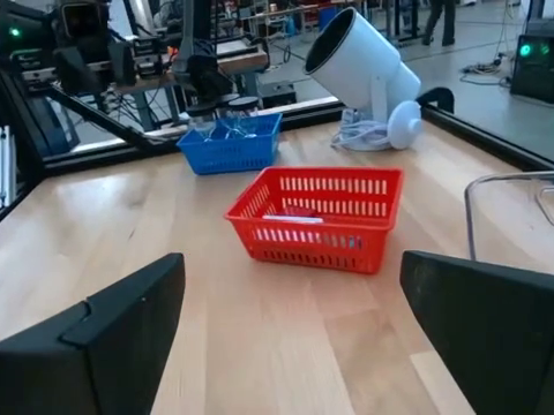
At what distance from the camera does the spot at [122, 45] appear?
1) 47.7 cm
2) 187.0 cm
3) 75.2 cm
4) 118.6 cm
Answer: 1)
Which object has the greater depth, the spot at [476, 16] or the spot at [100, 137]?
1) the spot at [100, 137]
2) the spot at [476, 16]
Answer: 2)
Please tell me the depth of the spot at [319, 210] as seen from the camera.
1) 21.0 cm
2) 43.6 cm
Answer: 2)
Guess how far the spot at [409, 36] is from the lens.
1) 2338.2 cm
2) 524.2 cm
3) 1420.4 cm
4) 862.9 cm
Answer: 2)
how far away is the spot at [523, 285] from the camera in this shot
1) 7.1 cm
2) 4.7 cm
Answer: 1)
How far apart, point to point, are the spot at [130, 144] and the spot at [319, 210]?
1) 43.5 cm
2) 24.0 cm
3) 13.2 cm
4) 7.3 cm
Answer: 1)
